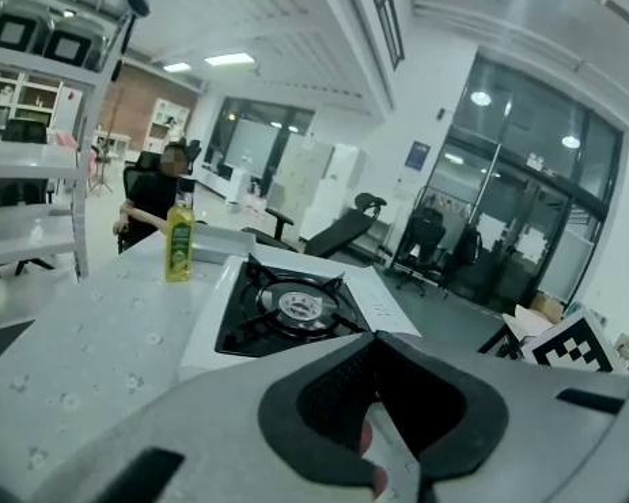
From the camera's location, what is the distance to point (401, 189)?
2.943 m

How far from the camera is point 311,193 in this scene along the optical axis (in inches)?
128.37

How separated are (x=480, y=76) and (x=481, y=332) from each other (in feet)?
14.215

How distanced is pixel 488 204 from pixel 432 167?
44.81 inches

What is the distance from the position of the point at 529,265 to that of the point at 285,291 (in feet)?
13.379

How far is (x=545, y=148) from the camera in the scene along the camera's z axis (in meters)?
1.804

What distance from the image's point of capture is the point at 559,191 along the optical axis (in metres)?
1.806

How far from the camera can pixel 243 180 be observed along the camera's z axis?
426.0 cm

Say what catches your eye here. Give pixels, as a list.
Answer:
- high white ceiling (334,4)

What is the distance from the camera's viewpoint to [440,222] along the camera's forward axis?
2232mm

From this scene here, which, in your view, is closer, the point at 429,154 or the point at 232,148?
the point at 429,154

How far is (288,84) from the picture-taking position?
3.561 meters

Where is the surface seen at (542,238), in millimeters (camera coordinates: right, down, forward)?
(3740, -131, 2099)

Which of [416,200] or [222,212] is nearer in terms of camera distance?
[416,200]

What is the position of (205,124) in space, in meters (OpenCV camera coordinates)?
(-2.880, -3.046, 4.586)

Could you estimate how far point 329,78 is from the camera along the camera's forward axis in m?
2.722

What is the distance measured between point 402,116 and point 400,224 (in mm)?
1854

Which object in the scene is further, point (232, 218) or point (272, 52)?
point (232, 218)
